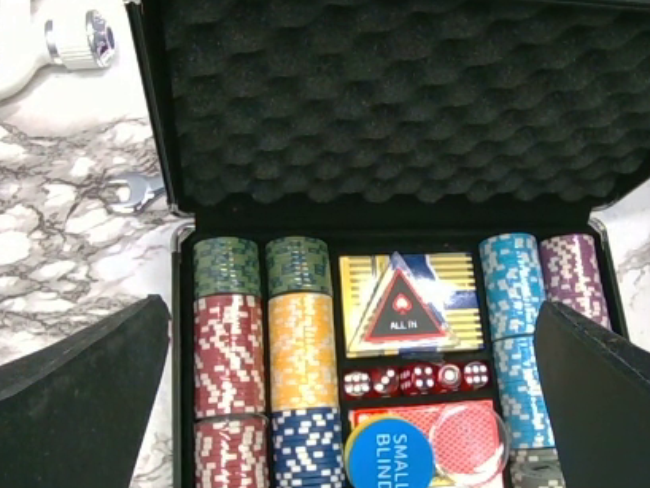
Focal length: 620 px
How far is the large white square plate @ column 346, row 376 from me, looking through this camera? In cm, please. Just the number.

not in frame

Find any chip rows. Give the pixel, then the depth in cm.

column 301, row 356, 36.2 cm

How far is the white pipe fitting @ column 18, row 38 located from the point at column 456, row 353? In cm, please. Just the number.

35.7

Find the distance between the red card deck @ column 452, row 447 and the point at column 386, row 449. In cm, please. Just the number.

4.4

